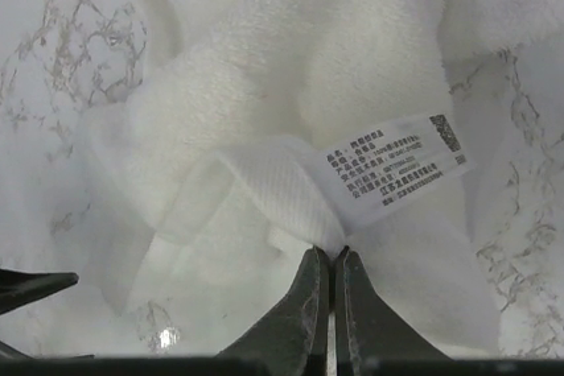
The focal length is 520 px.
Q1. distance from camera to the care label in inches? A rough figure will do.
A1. I'd estimate 6 inches.

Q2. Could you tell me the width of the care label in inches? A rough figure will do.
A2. I'd say 1 inch.

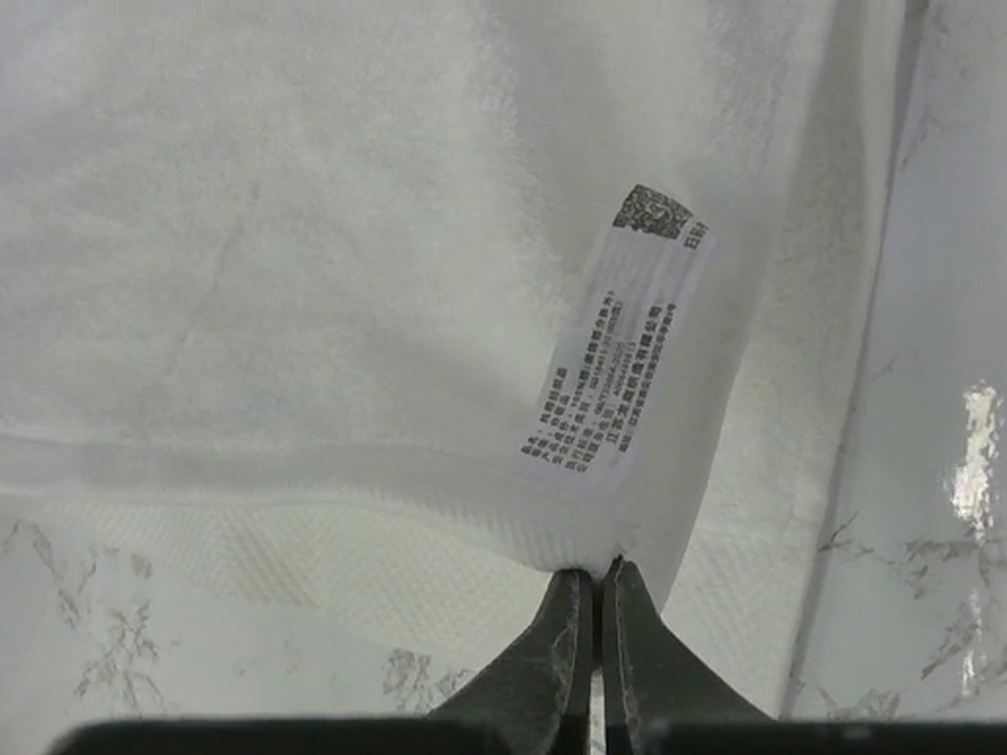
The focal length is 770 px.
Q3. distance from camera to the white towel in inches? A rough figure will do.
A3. I'd estimate 10 inches.

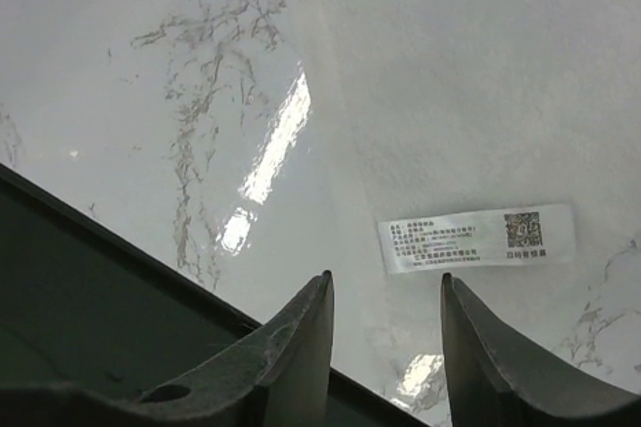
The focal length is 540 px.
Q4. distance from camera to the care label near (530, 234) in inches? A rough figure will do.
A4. I'd estimate 10 inches.

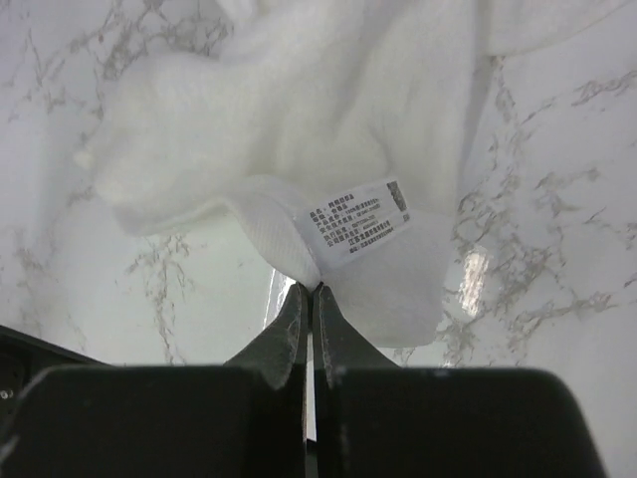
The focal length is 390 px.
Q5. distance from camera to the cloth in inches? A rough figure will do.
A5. I'd estimate 10 inches.

